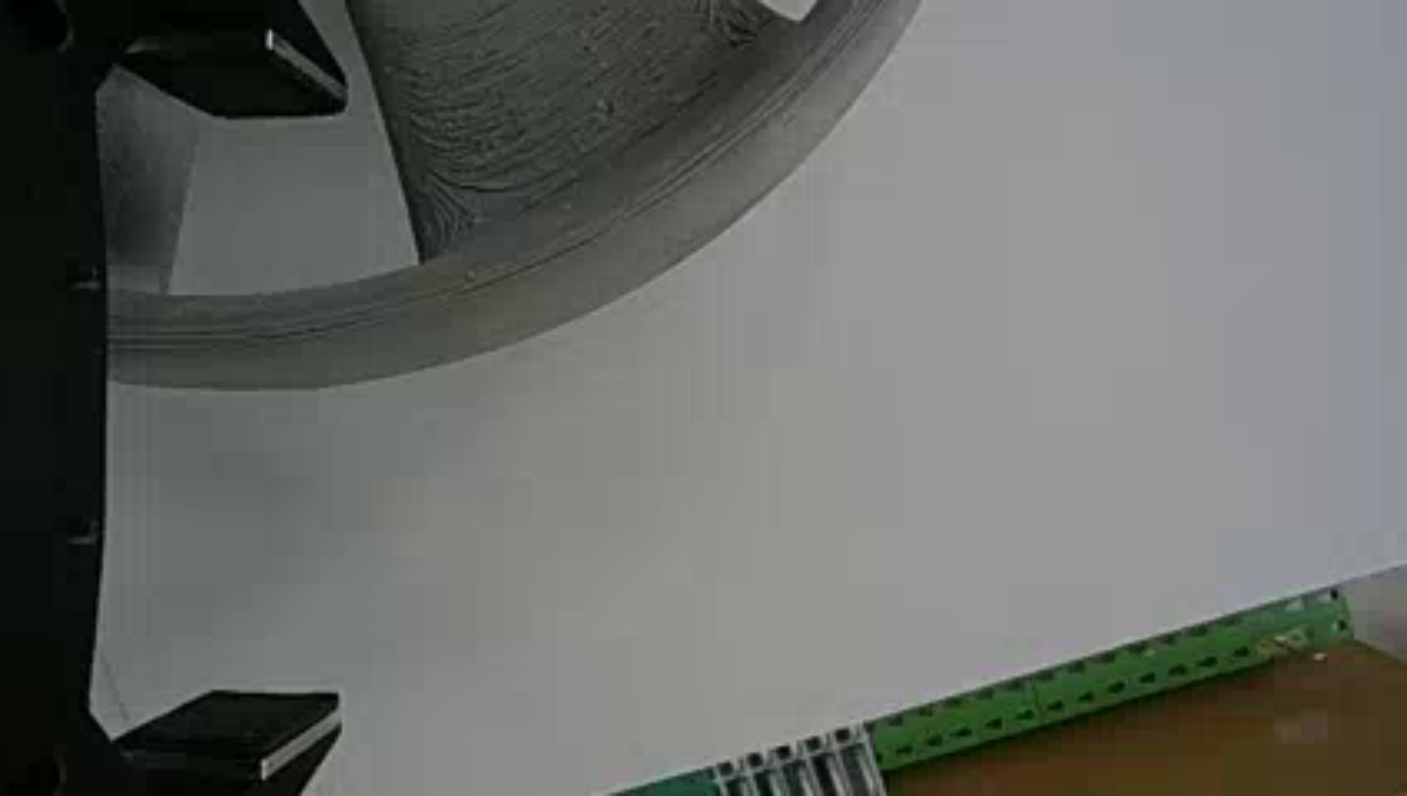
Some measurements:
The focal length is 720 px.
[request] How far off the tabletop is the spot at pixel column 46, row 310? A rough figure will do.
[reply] Approximately 16 centimeters.
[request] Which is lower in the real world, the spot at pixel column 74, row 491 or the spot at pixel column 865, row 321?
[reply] The spot at pixel column 865, row 321.
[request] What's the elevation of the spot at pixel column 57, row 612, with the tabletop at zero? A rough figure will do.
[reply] Approximately 16 centimeters.
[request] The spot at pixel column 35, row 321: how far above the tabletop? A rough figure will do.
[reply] Approximately 16 centimeters.
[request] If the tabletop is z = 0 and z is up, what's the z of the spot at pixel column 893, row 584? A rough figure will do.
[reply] Approximately 0 centimeters.
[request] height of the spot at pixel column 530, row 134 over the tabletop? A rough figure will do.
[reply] Approximately 9 centimeters.
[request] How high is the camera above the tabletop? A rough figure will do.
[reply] Approximately 23 centimeters.
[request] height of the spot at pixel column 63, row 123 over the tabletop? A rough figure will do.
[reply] Approximately 15 centimeters.
